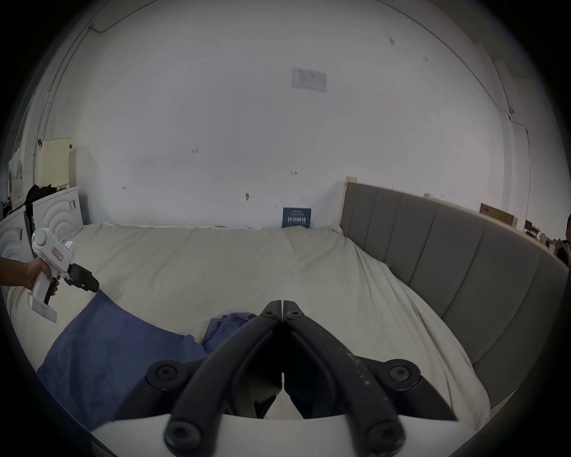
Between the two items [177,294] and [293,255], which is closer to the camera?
[177,294]

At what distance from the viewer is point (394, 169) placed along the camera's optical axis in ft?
3.388

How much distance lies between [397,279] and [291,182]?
0.778 metres

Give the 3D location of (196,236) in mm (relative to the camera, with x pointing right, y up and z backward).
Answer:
(-463, -38, -794)

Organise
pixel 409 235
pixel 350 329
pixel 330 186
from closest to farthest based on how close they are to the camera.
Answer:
pixel 350 329
pixel 409 235
pixel 330 186

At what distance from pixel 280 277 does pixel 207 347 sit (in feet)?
1.019

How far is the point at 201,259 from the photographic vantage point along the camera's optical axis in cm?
58.5

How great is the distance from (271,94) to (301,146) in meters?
0.388

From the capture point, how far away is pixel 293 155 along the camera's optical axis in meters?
0.949

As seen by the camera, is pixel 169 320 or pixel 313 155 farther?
pixel 313 155

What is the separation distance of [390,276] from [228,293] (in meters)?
0.498

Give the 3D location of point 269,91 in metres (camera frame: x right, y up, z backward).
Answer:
(-0.100, 0.828, -0.798)

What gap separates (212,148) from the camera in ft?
2.885

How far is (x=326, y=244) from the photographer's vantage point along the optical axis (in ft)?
2.514

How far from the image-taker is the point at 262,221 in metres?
1.059

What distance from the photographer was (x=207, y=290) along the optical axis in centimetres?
42.8

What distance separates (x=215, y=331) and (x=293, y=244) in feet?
1.769

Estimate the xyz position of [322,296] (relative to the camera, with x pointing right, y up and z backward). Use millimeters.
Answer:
(102, -186, -433)

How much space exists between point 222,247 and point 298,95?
3.190ft

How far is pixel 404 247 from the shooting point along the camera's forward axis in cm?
45.9

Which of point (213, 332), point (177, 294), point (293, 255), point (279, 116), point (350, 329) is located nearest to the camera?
point (213, 332)

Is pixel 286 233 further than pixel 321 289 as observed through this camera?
Yes

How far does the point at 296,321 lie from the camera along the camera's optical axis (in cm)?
8.1
